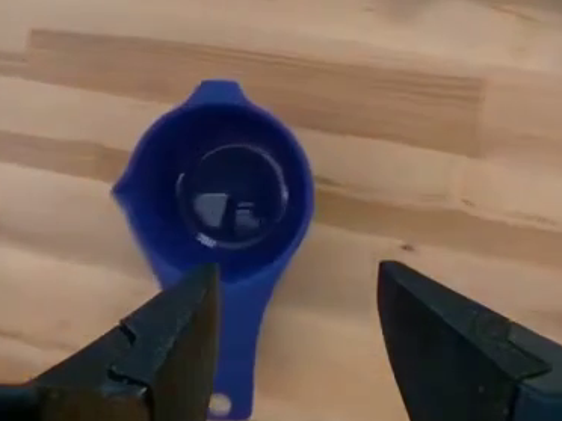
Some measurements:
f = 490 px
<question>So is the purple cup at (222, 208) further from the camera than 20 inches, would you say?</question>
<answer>no</answer>
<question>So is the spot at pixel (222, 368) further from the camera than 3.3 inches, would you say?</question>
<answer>yes</answer>
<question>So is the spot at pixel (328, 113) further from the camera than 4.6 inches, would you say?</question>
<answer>yes</answer>
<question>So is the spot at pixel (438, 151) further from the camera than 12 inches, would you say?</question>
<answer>no</answer>
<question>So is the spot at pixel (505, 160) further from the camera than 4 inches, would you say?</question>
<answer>yes</answer>
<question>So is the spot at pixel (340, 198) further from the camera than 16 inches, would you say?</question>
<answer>no</answer>
